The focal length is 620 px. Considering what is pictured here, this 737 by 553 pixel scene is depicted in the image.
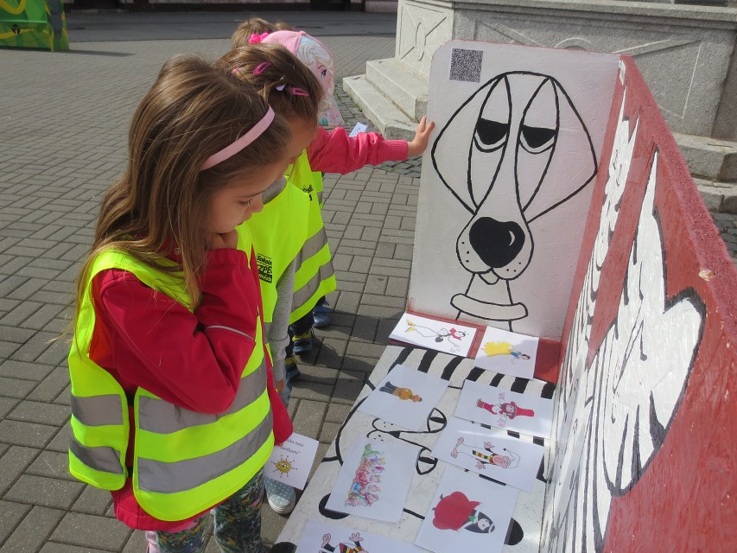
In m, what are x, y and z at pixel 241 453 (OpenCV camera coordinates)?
(-0.30, 0.42, 1.48)

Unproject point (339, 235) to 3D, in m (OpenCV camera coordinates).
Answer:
(-0.21, -0.30, 4.45)

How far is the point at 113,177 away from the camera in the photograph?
18.0 ft

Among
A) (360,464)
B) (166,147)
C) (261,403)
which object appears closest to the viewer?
(166,147)

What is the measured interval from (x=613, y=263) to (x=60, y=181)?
16.7 feet

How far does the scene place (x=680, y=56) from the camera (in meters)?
4.92

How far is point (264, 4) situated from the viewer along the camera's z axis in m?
22.1

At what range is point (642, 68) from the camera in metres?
5.13

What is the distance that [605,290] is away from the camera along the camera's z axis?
5.30 ft

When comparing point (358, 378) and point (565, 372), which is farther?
point (358, 378)

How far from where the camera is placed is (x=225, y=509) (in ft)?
5.49

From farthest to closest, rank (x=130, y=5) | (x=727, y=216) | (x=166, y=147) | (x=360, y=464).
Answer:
(x=130, y=5), (x=727, y=216), (x=360, y=464), (x=166, y=147)

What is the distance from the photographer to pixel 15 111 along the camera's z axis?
7.52 meters

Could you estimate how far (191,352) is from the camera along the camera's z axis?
3.98 feet

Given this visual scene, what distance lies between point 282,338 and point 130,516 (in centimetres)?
73

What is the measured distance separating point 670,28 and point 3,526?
536 centimetres

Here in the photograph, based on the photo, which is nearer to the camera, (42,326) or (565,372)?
(565,372)

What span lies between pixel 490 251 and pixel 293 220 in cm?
116

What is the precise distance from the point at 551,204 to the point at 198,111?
5.85 feet

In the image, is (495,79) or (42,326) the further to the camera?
(42,326)

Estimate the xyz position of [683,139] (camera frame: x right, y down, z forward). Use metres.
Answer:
(2.56, -1.11, 5.01)

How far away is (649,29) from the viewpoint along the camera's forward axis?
4.98 m

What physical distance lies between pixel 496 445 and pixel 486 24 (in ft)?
15.6
